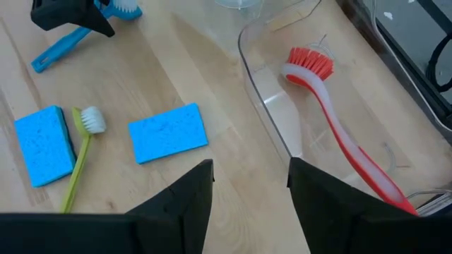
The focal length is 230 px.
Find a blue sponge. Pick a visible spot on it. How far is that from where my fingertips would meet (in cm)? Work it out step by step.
Where the fingertips would meet: pixel (248, 167), depth ~ 10.9 cm
Blue sponge: pixel (168, 133), depth ~ 32.1 cm
Forward = object depth - fingertip depth = 32.1 - 10.9 = 21.2 cm
Right of the fingertips ~ -9.2 cm
Down from the fingertips ~ -1.2 cm
Distance = sqrt(forward**2 + right**2 + down**2) = sqrt(21.2**2 + (-9.2)**2 + (-1.2)**2) = 23.1 cm
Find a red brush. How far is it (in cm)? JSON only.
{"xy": [308, 67], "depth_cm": 30.8}
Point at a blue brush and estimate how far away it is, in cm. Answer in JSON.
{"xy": [129, 13], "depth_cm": 35.8}
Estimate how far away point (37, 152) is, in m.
0.327
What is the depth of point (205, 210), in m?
0.085
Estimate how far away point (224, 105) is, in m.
0.343
